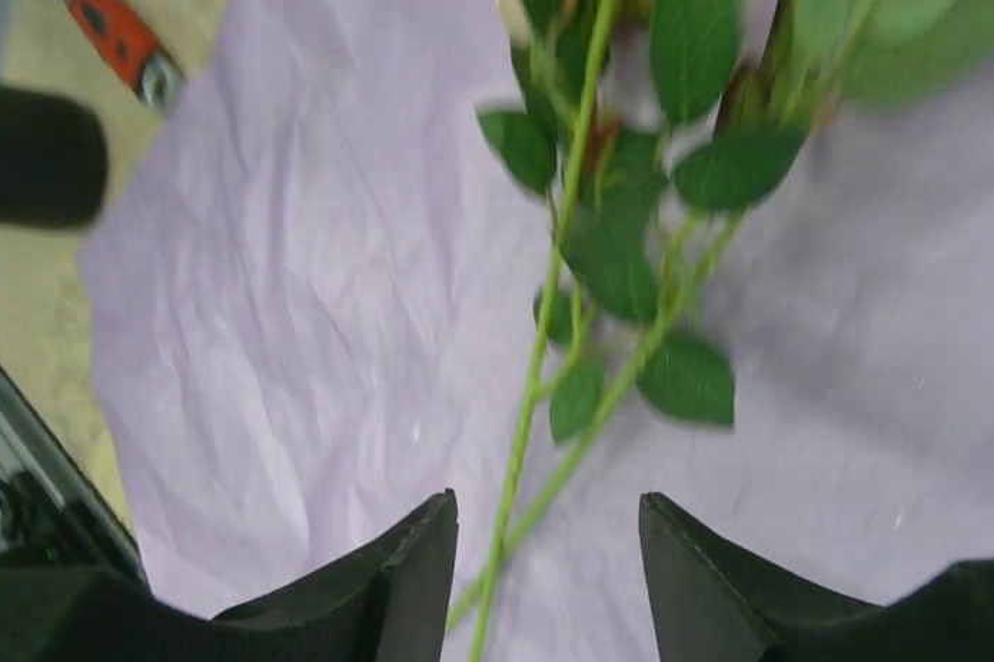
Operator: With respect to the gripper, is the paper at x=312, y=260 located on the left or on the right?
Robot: left
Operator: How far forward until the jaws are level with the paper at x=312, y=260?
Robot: roughly 18.7 centimeters
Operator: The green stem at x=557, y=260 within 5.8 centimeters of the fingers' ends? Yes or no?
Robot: no
